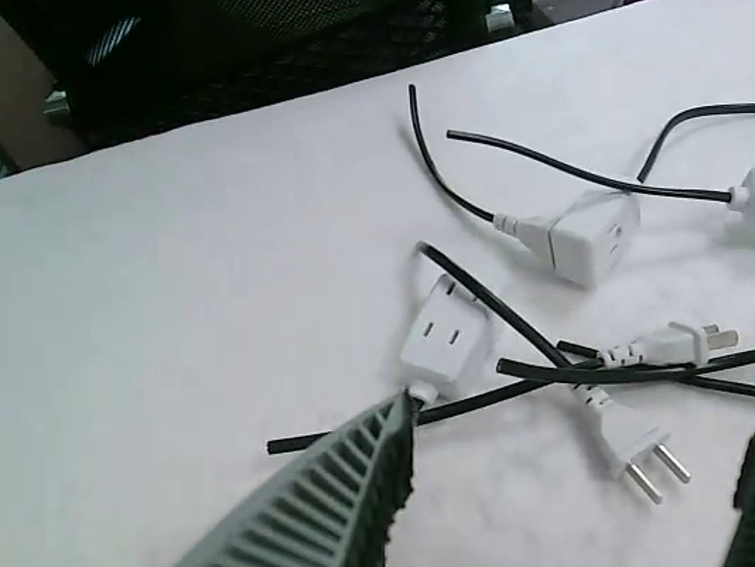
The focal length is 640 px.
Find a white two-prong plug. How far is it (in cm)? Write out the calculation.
Position in the image: (629, 436)
Edges: (602, 452), (656, 424)
Size in pixels = sqrt((656 - 602)**2 + (452 - 424)**2) = 61 px
True size ~ 2.0 cm
Distance from the camera = focal length * true size / size in pixels = 640 * 2.0 / 61 = 21.0 cm
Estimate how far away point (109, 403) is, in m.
0.245
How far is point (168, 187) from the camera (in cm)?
30.8
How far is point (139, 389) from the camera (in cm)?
24.7
